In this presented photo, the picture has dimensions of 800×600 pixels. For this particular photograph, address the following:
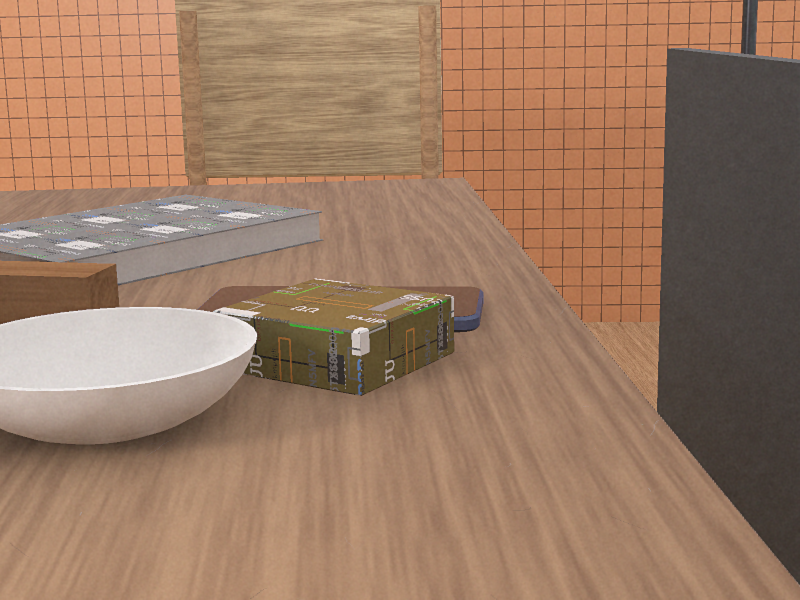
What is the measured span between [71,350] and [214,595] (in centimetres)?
22.2

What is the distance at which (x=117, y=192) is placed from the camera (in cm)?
114.7

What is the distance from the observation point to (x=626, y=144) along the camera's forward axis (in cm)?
314.2

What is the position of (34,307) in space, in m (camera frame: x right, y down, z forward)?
(-0.187, 0.004, 0.629)

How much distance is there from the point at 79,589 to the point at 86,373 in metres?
0.194

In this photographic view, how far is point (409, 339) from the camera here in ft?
1.815

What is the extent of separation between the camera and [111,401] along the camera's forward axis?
0.438 meters

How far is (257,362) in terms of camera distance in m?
0.554

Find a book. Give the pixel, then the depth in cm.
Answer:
[160, 235], 79.7 cm

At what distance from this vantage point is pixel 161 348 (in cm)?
54.5

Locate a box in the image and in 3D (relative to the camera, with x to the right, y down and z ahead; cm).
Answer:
(345, 334), at (-2.3, 1.5, 52.4)

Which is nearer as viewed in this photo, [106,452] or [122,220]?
[106,452]

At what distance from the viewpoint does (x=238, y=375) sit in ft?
1.582

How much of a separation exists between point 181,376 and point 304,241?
1.412ft

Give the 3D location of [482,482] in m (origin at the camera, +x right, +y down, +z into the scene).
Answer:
(0.029, 0.063, 0.428)

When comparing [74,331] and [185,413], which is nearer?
[185,413]

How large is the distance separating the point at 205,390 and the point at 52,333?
11.4 cm

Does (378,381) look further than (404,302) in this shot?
No

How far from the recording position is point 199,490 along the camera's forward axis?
42.7cm
